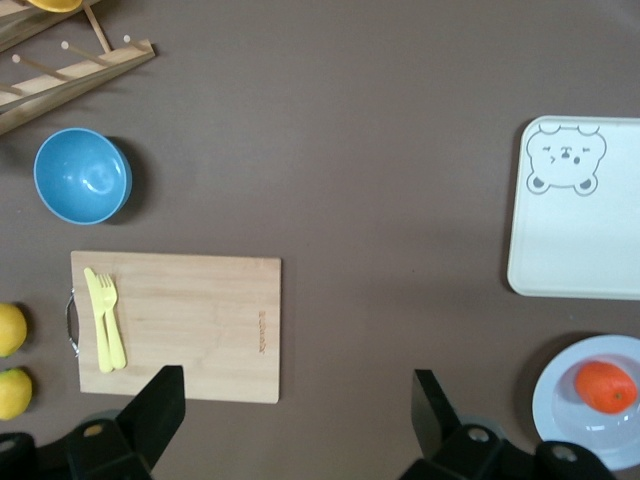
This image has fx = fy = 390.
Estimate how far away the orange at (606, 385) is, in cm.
58.1
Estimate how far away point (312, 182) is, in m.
0.585
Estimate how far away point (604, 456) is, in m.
0.632
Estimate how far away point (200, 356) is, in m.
0.617
